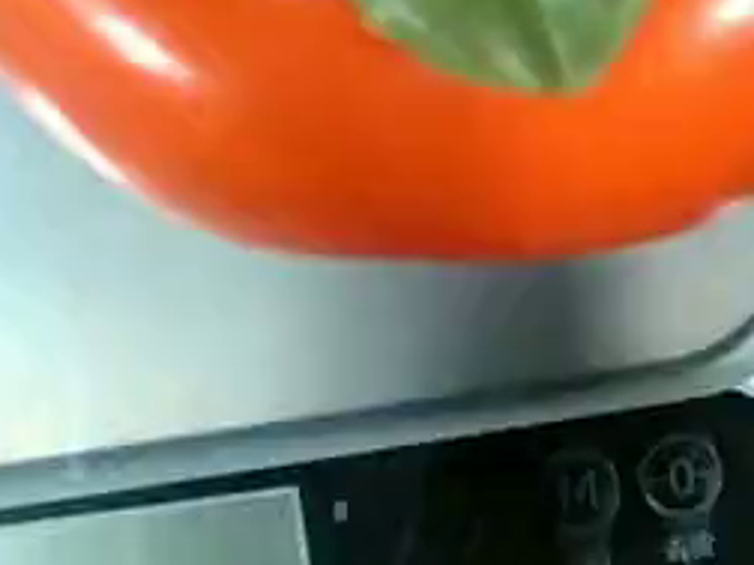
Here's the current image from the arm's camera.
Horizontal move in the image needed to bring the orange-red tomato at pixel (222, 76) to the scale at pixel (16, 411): left.
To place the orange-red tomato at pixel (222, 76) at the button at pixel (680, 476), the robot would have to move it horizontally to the right in the image.
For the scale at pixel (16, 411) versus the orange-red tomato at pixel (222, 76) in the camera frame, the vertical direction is down.
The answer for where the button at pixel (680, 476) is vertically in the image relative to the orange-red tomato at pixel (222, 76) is down.
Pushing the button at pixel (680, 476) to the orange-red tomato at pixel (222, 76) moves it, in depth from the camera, closer
